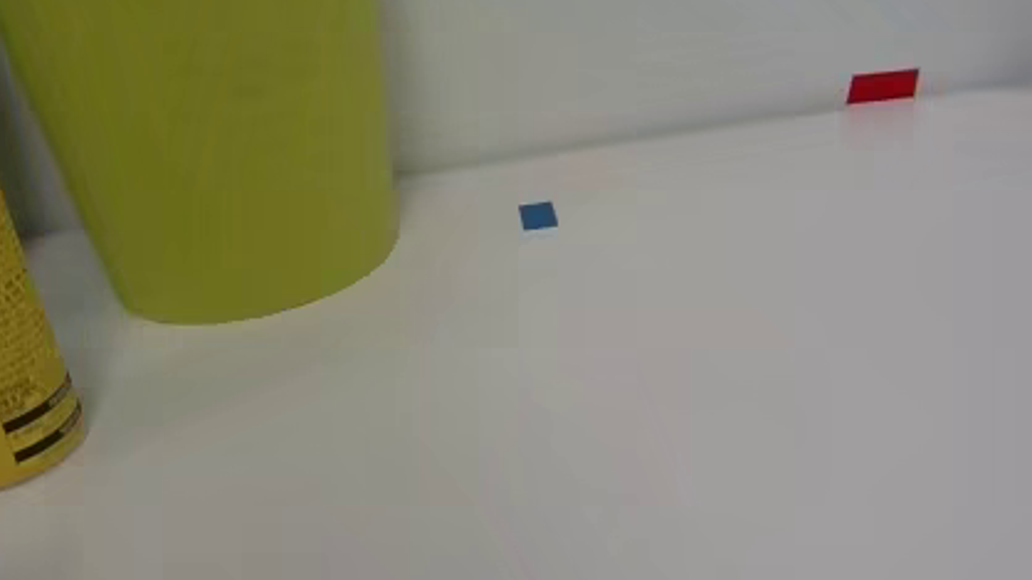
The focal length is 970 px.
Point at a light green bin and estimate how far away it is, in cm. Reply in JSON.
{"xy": [193, 16], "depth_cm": 39.5}
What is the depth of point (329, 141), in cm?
45.1
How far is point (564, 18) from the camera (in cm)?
58.5
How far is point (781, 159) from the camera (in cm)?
55.7
